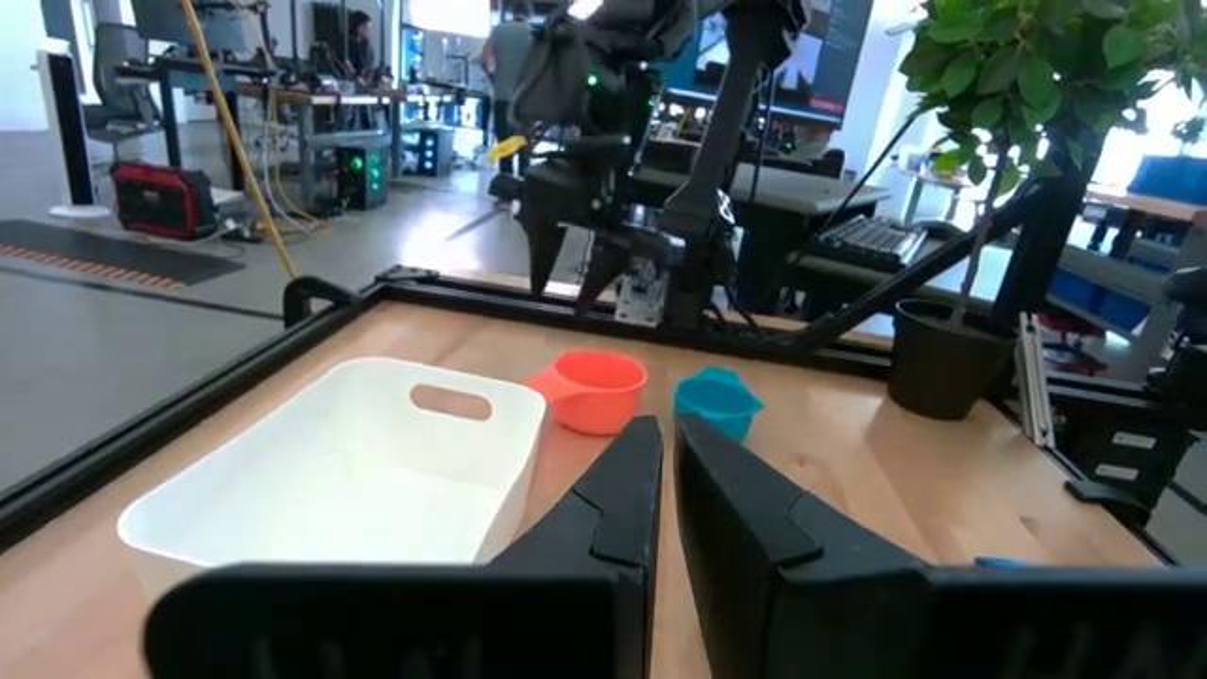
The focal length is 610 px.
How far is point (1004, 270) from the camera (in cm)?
66.4
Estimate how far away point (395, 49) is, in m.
4.28
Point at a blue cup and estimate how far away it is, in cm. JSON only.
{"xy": [713, 397], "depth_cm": 53.3}
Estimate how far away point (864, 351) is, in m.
0.73
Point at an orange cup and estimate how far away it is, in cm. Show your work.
Location: (610, 398)
Endpoints: (541, 373), (638, 406)
Apparent size = sqrt((638 - 541)**2 + (406 - 373)**2) = 102 px
True size ~ 8.6 cm
Distance from the camera = focal length * true size / apparent size = 610 * 8.6 / 102 = 51.4 cm
